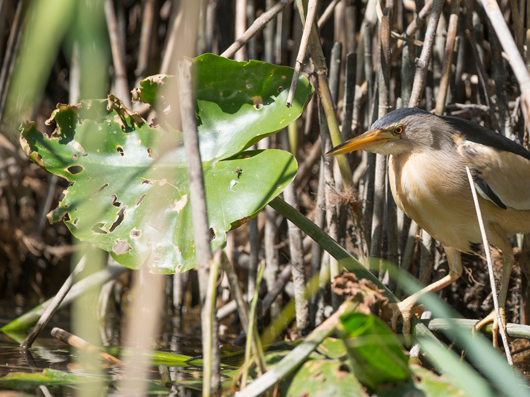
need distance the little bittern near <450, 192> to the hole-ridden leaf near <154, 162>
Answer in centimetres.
Around 23.6 centimetres, point to point.
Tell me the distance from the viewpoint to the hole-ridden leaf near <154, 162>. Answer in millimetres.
Roughly 626 millimetres from the viewpoint.
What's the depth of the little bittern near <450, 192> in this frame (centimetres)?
The depth is 68.5 centimetres.
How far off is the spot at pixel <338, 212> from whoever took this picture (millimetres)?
About 736 millimetres from the camera.
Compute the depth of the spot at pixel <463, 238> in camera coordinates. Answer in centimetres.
It's about 69.6 centimetres away.
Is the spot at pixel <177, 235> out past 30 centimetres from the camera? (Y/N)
Y.
